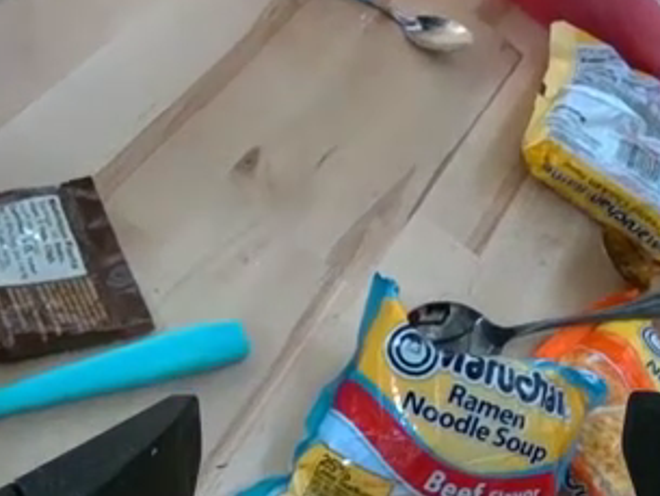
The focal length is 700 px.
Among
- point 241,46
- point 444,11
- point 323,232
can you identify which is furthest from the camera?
point 444,11

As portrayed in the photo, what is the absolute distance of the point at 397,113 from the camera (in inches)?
16.05

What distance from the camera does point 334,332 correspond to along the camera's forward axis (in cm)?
33.7

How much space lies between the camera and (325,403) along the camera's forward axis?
289mm

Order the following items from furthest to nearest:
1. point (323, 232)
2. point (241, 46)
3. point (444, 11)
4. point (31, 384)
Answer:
point (444, 11), point (241, 46), point (323, 232), point (31, 384)

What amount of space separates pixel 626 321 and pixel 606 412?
70 mm

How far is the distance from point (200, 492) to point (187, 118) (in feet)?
0.598

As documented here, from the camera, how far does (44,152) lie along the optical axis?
326 millimetres

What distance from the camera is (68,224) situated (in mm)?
311

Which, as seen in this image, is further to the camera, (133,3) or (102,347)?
(133,3)

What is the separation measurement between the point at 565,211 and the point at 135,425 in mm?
373

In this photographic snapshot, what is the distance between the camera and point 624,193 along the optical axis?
0.399m

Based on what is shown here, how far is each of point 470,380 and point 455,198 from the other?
148mm

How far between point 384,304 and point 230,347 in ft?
0.234

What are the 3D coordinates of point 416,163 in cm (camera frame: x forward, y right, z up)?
(39.8, 4.9, 4.7)

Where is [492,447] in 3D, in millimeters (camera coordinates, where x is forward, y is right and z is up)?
(275, 66, -80)

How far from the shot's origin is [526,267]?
1.295ft

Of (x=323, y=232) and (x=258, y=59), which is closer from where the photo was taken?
(x=323, y=232)

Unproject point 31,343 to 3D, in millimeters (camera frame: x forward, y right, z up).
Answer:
(278, -118, -38)

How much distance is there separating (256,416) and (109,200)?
4.72 inches

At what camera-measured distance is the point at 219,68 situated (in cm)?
37.9

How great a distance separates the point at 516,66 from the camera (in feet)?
1.506

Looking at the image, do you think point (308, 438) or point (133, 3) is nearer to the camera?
point (308, 438)
